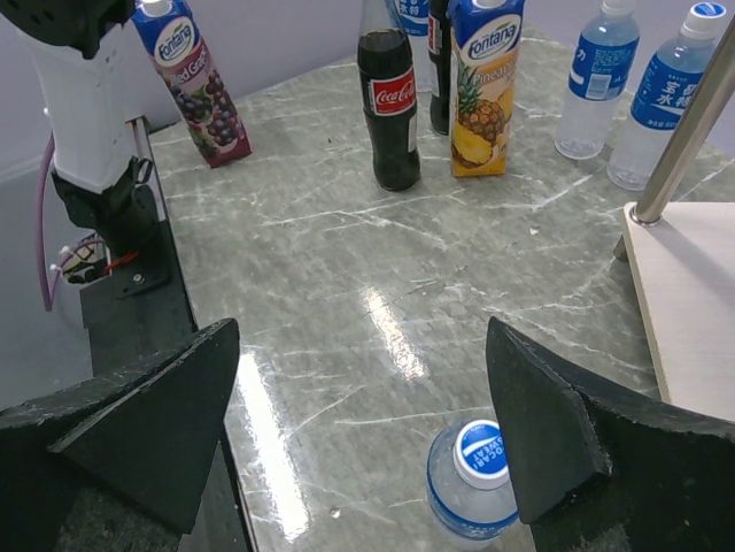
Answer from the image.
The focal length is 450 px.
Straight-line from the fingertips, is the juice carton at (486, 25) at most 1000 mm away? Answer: yes
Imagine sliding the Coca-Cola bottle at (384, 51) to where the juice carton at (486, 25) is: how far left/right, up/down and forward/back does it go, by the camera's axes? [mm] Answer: 103 mm right / 19 mm up / 15 mm back
